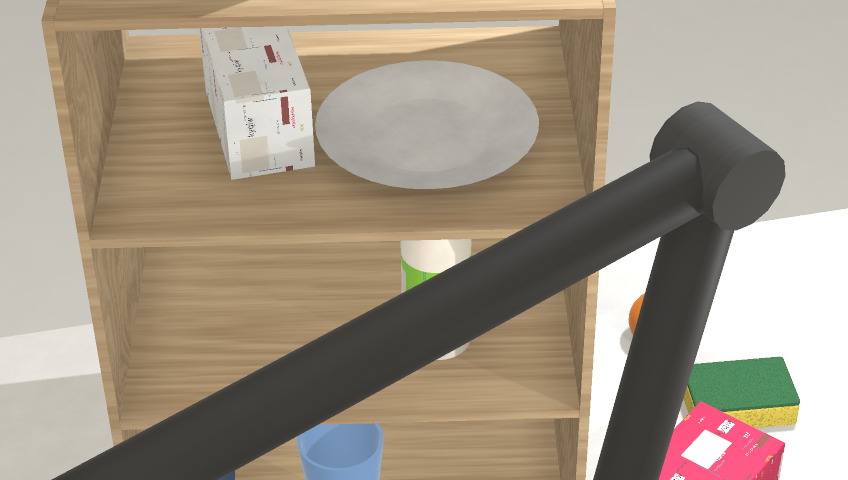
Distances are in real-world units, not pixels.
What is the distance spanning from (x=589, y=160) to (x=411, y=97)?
0.649 ft

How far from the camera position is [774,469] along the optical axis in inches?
64.29

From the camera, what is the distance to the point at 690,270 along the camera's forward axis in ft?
3.650

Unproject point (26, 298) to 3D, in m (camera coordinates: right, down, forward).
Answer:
(-0.688, 0.101, 3.087)

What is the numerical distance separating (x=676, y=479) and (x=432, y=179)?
1.324 ft

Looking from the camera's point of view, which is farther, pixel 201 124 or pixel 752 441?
pixel 752 441

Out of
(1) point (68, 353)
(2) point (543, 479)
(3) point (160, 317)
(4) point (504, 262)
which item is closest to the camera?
(4) point (504, 262)

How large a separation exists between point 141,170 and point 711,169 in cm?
52.5

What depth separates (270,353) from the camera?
1527 millimetres

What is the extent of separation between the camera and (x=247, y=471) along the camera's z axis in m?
1.683

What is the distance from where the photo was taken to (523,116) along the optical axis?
1438 millimetres

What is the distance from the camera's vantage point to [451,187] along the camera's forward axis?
1.389 meters

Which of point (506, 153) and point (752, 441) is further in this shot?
point (752, 441)

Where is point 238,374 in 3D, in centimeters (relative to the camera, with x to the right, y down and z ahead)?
(-15.7, 11.4, 150.7)

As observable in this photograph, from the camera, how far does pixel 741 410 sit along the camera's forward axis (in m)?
1.713

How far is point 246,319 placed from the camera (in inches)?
61.47

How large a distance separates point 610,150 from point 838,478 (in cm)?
177.3
